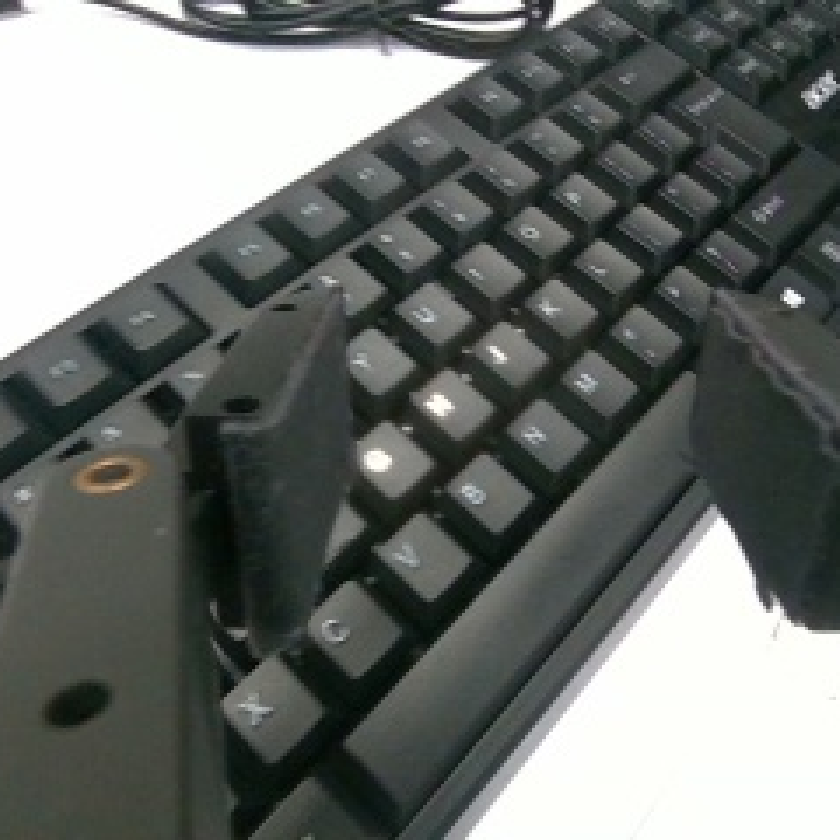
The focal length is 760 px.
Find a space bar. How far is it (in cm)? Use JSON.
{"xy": [407, 743], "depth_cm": 13.1}
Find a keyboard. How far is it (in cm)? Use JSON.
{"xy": [733, 145], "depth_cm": 22.2}
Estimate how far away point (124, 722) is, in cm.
5.2
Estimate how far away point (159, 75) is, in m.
0.23
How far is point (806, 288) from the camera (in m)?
0.20
